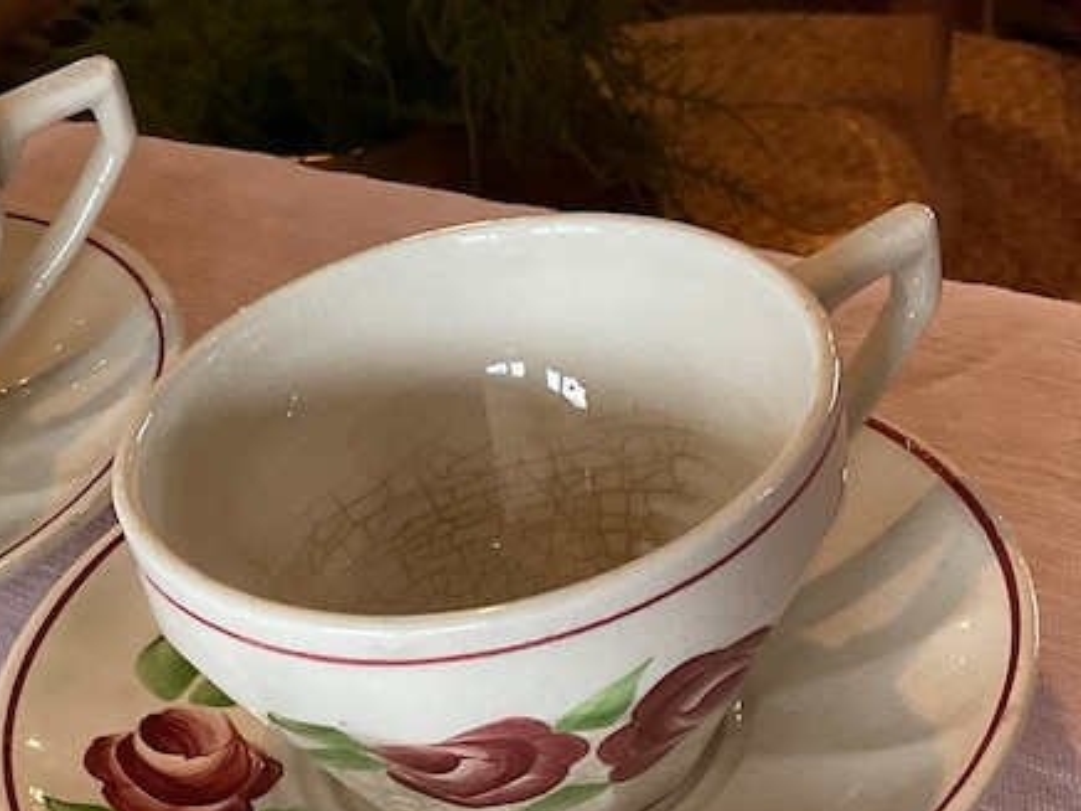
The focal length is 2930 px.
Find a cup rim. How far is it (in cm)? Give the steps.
Location: (534, 603)
Opposite edges: (122, 524), (841, 400)
Apparent size = √((841 − 122)² + (524 − 400)²) = 730 px
True size ≈ 9.8 cm
Distance = focal length × true size ÷ apparent size = 2930 × 9.8 ÷ 730 = 39.3 cm
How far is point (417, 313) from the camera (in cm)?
46.9
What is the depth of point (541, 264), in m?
0.464
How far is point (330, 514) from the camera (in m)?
0.483
